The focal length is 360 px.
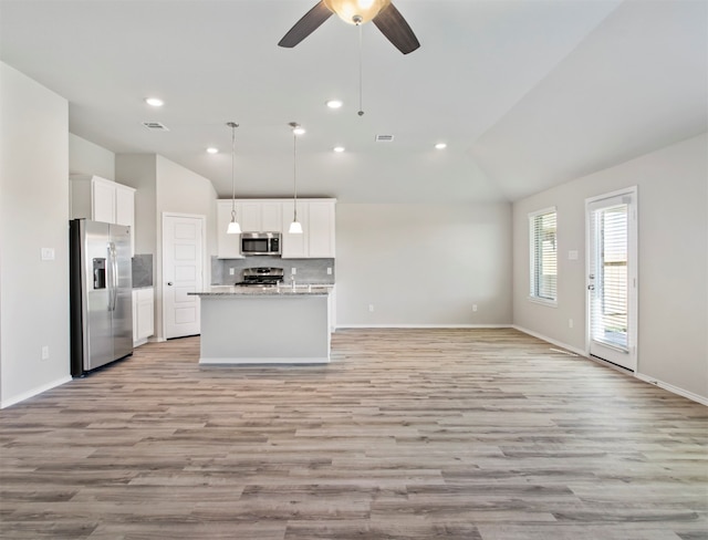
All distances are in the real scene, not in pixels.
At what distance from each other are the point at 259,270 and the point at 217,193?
169 centimetres

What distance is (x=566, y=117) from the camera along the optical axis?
396 cm

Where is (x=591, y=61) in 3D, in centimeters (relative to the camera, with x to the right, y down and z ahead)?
(200, -176, 305)

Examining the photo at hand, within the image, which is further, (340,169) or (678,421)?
(340,169)

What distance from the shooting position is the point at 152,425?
2.86 metres

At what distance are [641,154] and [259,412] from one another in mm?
4698

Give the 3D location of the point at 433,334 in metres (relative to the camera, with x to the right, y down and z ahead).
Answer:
(1.41, 1.16, 6.45)

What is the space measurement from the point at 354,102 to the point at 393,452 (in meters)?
3.39

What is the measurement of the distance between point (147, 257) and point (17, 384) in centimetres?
268

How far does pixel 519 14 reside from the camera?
2523 mm

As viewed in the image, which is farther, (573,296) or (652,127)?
(573,296)

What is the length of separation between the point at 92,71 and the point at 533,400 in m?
5.05

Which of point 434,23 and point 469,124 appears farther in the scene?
point 469,124

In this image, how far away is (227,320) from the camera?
4637mm

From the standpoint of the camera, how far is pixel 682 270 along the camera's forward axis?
3.47 metres

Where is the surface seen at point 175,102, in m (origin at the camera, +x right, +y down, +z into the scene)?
(-1.91, -1.80, 3.87)

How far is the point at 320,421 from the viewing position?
2936mm

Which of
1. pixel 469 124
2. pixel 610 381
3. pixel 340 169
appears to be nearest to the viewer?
pixel 610 381

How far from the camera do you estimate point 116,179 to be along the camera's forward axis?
18.5 ft

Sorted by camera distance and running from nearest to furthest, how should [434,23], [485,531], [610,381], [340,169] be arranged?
1. [485,531]
2. [434,23]
3. [610,381]
4. [340,169]

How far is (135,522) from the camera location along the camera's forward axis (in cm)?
180

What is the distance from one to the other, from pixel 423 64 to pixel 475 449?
123 inches

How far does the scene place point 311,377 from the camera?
405 centimetres
